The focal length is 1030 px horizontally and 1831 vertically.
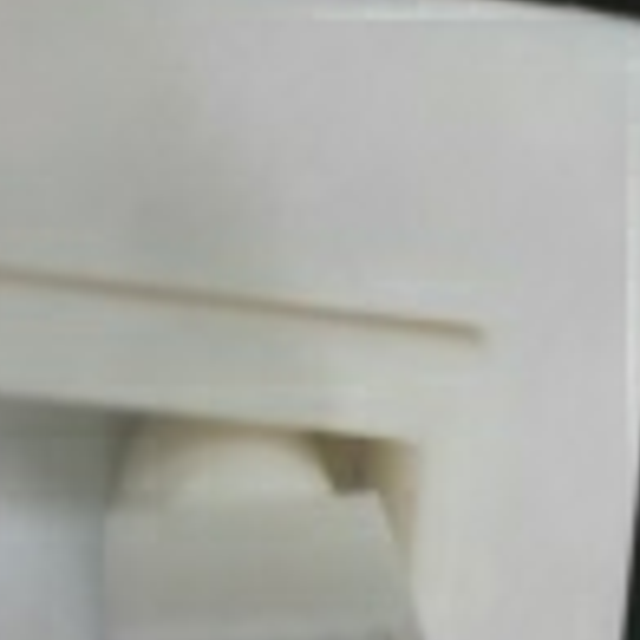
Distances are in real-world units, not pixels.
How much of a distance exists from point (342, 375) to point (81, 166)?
0.106 ft

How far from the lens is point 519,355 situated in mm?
122

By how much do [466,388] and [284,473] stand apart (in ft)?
0.07

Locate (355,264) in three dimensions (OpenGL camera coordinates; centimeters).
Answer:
(0.4, 0.3, -11.7)

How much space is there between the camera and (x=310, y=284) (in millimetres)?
117

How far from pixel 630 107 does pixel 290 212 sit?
1.54 inches

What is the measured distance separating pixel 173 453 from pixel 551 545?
0.05 meters

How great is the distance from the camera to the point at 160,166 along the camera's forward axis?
0.367 feet

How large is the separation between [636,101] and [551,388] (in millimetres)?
20

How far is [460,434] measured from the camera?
12.2 cm

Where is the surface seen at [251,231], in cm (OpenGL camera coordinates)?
(-0.8, 0.6, -11.5)

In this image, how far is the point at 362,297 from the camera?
0.12 meters

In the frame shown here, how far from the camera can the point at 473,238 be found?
120 mm

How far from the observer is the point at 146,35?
0.11 m

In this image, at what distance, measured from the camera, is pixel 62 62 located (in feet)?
0.35

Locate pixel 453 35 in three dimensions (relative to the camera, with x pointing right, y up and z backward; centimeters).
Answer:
(1.5, 1.7, -11.6)

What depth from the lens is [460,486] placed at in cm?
12.3
